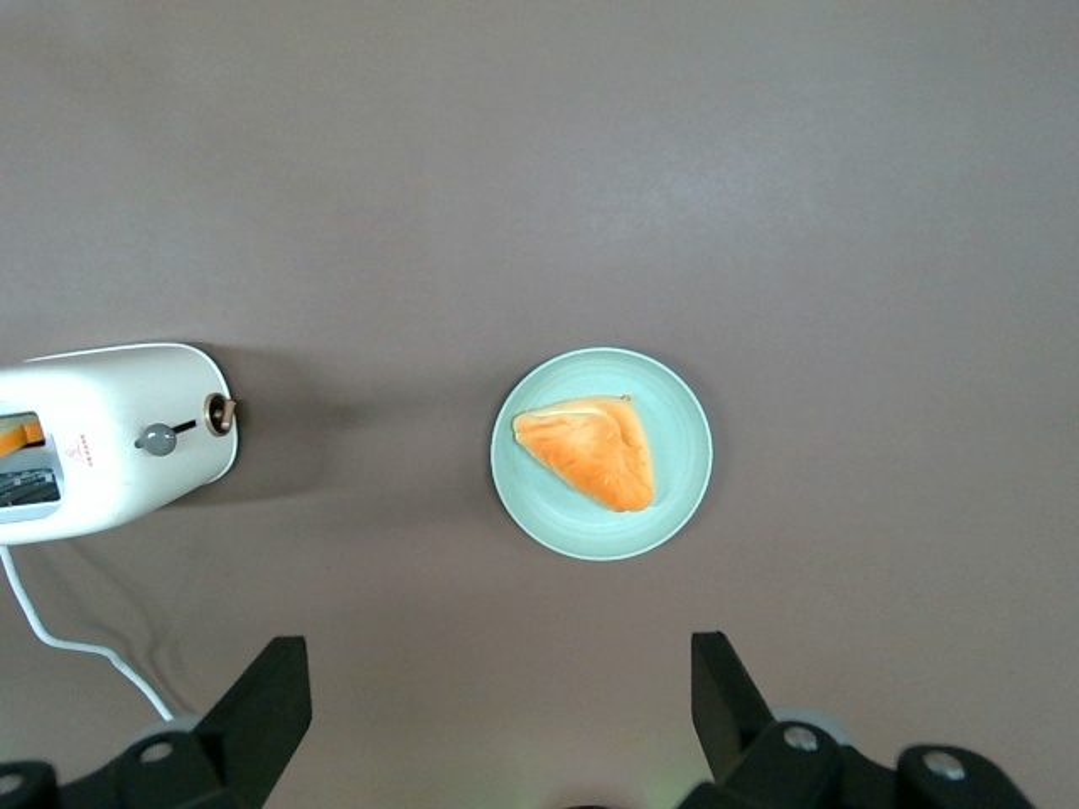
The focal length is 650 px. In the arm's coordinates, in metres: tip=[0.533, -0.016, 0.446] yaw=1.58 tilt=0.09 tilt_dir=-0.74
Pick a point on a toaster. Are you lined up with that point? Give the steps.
Toaster: at (118, 442)
Going straight down, the gripper lands at: (566, 372)
Error right in the picture ≈ -0.318 m
Error up in the picture ≈ -0.026 m
Picture right, in the arm's axes = (cos(yaw), sin(yaw)) = (cos(1.58), sin(1.58)) = (-0.009, 1.000)
Picture up, in the arm's axes = (-sin(yaw), cos(yaw)) = (-1.000, -0.009)
Move = error right × picture right + error up × picture up = -0.318 × (-0.009, 1.000) + (-0.026) × (-1.000, -0.009) = (0.029, -0.318) m
New position = tip + move = (0.533, -0.016) + (0.029, -0.318) = (0.562, -0.334) m
Distance to move = √(0.029² + (-0.318)²) = 0.319 m
Lined up (within 0.02 m)? 0.319 ≥ 0.02, so no
